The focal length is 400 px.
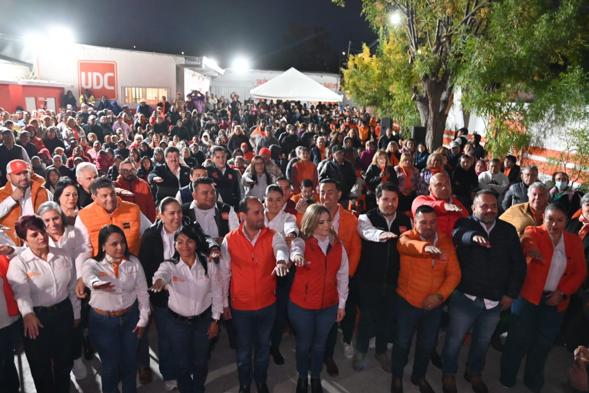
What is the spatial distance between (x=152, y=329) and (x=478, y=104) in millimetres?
8508

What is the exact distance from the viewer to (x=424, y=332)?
3.59 meters

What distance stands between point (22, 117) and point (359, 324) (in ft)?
44.9

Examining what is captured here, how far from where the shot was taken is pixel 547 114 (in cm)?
856

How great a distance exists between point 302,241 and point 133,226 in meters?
1.74

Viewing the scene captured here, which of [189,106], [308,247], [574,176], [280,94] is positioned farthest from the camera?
[189,106]

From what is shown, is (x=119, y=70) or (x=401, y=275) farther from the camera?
(x=119, y=70)

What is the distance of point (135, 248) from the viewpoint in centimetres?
396

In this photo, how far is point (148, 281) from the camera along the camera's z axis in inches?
141

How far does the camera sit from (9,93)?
16.0 metres

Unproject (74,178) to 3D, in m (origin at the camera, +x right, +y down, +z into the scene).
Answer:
(-3.60, -0.29, 6.55)

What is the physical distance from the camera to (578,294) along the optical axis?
381 centimetres

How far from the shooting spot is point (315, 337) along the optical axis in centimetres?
357

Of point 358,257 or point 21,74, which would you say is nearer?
point 358,257

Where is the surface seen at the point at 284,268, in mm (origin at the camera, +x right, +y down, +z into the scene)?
(-78, 552, 3045)

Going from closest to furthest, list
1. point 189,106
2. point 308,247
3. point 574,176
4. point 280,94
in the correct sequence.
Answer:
point 308,247 < point 574,176 < point 280,94 < point 189,106

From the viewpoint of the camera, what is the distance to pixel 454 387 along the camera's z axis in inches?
147

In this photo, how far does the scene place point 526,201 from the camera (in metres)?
5.28

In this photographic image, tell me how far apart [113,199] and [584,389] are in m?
4.07

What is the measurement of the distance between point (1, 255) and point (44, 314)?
56cm

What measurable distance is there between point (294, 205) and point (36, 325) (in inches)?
109

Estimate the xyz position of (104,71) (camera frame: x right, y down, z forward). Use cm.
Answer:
(-984, -643, 2068)
